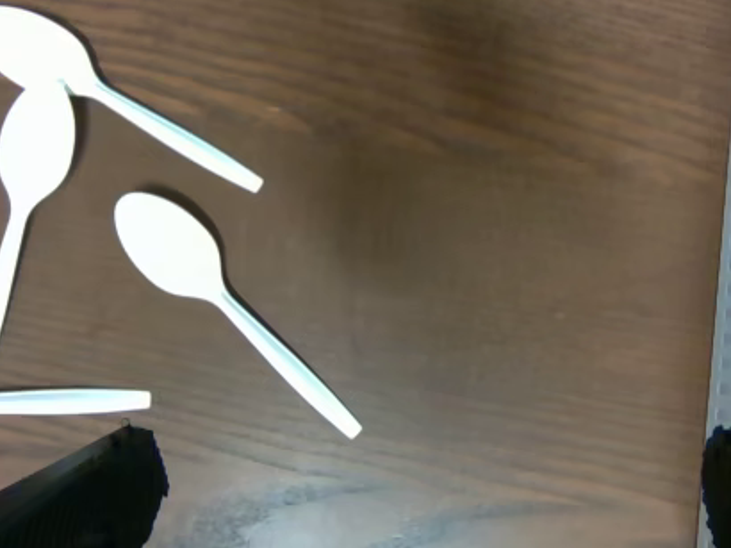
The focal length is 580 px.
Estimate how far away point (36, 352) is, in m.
0.29
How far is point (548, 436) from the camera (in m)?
0.31
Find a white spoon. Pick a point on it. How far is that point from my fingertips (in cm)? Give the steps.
Where the fingertips would meet: pixel (420, 461), depth ≈ 9.5 cm
White spoon: pixel (164, 238), depth ≈ 30.1 cm
Ahead = object depth − fingertip depth = 30.1 − 9.5 = 20.6 cm
Right of the fingertips ≈ -13.5 cm
Down from the fingertips ≈ -4.3 cm
Straight-line distance = √(ahead² + right² + down²) = √(20.6² + (-13.5)² + (-4.3)²) = 25.0 cm
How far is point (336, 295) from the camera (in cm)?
30.9
